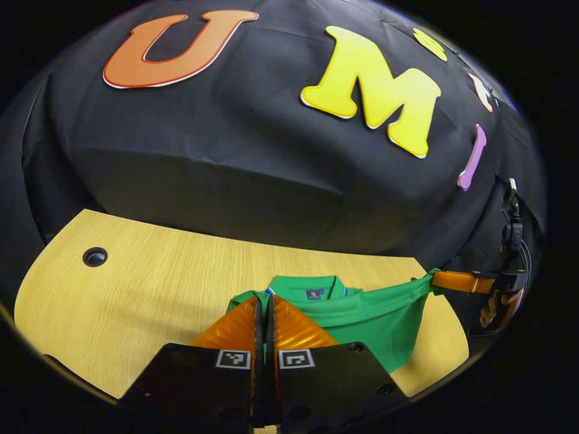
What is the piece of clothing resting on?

The green shirt is lying on a light wooden table.

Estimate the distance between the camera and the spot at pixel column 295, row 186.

Roughly 356 mm.

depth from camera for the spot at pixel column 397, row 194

Its depth is about 422 mm.

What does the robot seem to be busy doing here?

It seems to be handling a green collared shirt with two grippers, perhaps to fold or spread it out.

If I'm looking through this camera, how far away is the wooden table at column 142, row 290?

Around 206 mm.

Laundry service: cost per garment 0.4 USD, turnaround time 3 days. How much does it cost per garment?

0.4 USD

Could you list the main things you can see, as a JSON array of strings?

["green collared shirt", "wooden table", "black cloth backdrop", "colourful letters", "orange and black gripper fingers", "black and white square markers", "second gripper at the right"]

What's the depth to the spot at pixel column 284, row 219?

I'd estimate 396 mm.

